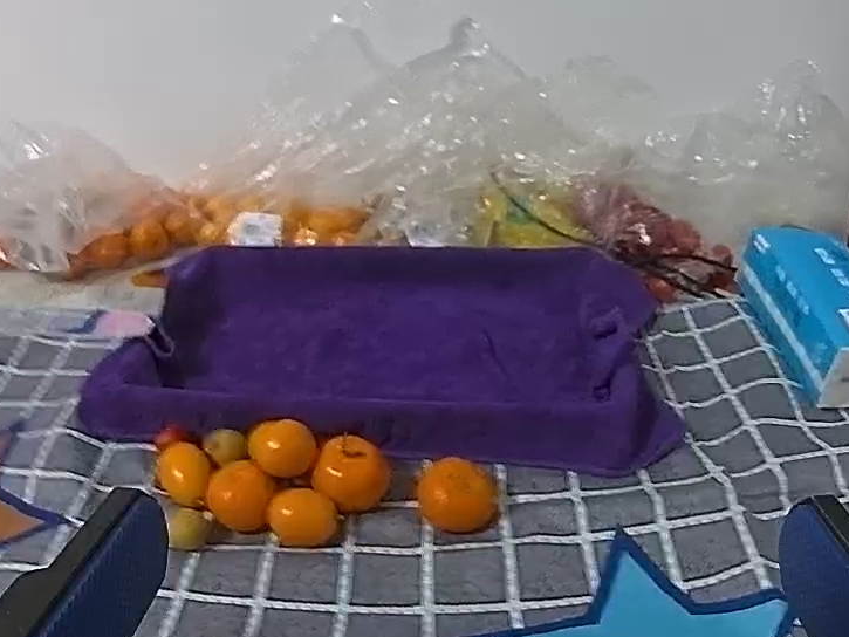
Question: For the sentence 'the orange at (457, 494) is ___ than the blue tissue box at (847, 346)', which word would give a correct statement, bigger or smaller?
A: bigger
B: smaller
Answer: B

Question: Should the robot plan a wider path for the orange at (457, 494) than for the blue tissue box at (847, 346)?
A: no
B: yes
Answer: A

